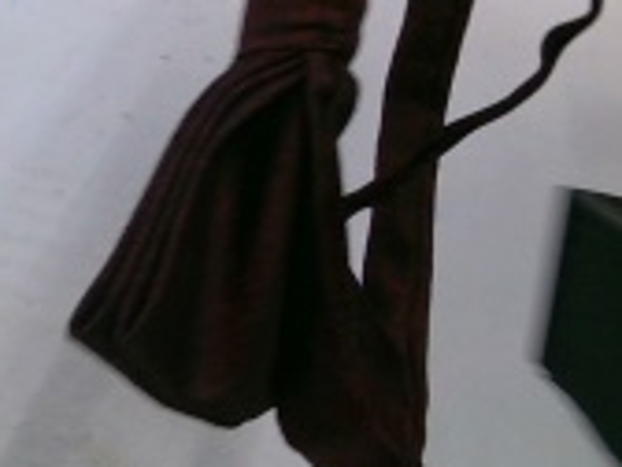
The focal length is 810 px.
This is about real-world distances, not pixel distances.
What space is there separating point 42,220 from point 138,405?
0.263 ft

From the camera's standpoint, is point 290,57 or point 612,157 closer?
point 290,57

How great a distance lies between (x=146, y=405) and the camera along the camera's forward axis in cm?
24.2

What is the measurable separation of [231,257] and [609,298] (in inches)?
1.76

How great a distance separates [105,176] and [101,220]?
0.022 m

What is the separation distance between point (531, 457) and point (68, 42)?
243 mm

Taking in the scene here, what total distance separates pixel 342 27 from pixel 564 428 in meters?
0.189

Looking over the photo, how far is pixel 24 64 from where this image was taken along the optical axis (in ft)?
1.079

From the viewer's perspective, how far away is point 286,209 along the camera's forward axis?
112 millimetres

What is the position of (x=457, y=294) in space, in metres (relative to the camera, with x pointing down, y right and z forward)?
(0.021, 0.048, 0.295)

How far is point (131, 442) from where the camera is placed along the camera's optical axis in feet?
0.765

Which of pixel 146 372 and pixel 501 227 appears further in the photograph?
pixel 501 227

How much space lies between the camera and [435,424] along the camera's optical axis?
0.260 meters

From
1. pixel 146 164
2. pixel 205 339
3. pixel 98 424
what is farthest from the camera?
pixel 146 164

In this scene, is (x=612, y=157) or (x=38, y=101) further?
(x=612, y=157)

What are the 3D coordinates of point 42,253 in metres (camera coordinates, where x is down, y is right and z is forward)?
(0.007, -0.093, 0.268)

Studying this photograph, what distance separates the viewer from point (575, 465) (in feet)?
0.859

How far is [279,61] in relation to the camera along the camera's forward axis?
11.1cm

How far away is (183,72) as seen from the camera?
34.5cm

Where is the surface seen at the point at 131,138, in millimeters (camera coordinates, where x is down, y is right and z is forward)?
(-38, -72, 313)

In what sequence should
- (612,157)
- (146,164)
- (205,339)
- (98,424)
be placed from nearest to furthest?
(205,339), (98,424), (146,164), (612,157)

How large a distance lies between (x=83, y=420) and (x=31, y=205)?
87 millimetres

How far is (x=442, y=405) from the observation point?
0.869 feet
